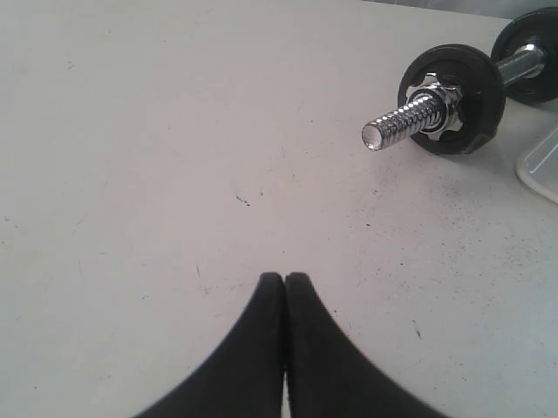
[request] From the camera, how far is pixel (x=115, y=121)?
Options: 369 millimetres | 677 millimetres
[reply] 369 millimetres
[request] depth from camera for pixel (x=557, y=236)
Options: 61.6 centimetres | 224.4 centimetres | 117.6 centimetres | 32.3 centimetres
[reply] 32.3 centimetres
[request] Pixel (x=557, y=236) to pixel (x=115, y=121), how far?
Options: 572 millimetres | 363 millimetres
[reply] 363 millimetres
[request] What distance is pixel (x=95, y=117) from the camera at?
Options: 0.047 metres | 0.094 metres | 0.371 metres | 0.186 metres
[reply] 0.371 metres
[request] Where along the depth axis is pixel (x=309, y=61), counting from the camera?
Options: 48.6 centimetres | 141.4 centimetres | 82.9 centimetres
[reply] 48.6 centimetres
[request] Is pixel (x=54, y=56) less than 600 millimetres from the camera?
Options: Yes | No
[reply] Yes
